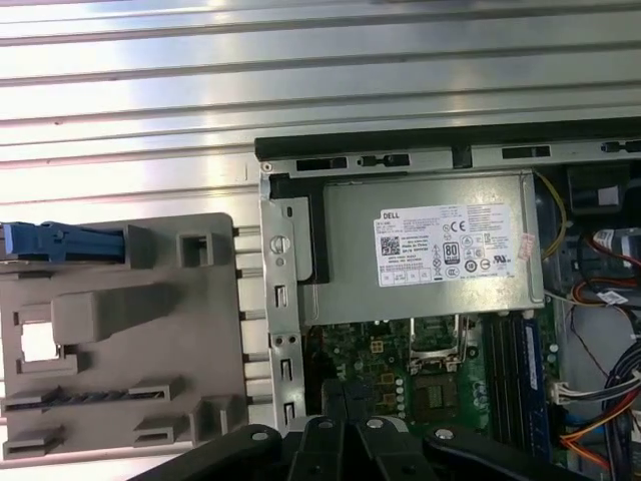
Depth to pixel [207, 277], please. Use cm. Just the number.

37.0

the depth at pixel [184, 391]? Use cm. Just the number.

36.4

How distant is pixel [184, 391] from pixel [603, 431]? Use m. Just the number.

0.361

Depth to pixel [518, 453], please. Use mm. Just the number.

98

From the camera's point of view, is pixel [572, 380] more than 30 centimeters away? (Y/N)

Y

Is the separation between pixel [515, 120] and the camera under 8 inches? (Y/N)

N

